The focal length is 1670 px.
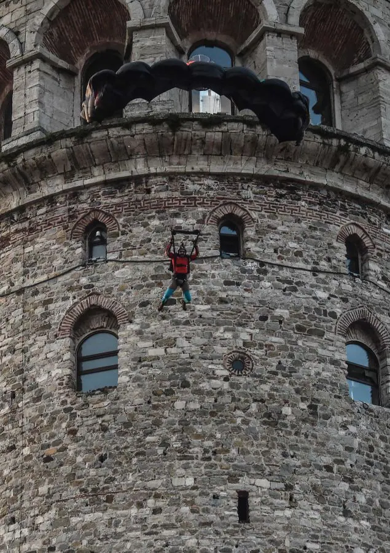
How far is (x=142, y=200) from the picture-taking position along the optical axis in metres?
28.5

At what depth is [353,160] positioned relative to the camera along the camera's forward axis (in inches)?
1148

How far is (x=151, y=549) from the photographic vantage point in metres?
24.9

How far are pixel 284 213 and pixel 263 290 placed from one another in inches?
68.2

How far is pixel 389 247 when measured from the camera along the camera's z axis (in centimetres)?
2922

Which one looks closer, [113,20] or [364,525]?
[364,525]

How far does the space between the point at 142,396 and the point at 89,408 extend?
0.88m

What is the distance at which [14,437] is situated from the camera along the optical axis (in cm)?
2684

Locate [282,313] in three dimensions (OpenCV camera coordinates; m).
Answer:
(1.42, 0.61, 27.27)

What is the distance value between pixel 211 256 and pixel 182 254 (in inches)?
53.7

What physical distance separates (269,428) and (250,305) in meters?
2.23

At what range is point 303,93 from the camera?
31.4 m

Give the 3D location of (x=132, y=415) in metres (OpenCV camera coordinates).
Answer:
(-0.97, 2.17, 26.16)

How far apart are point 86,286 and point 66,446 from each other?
2.89m

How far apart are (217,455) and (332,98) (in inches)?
349

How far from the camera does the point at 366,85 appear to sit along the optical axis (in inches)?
1238

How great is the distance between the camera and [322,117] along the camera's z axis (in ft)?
103

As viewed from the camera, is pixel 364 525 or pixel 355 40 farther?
pixel 355 40

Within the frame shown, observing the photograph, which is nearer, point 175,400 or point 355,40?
point 175,400

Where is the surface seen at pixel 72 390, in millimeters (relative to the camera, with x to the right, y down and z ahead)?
(-1961, 1828, 26828)

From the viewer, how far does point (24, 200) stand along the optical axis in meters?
29.4
